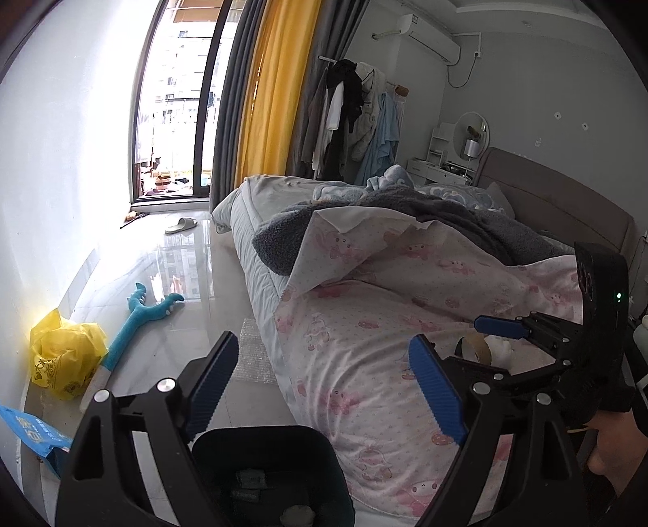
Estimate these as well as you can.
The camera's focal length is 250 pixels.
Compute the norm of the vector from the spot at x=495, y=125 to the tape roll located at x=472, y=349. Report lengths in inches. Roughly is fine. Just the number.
99
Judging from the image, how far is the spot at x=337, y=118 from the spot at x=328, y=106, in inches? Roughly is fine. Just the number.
5
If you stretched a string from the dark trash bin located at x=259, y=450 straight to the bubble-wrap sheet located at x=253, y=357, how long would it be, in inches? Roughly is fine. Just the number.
17
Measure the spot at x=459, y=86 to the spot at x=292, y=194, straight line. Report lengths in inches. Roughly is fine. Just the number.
101
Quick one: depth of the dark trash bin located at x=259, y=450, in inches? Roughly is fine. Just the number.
14
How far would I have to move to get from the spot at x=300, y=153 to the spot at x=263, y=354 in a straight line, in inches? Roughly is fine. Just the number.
61
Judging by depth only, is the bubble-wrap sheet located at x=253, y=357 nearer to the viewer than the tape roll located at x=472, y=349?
no
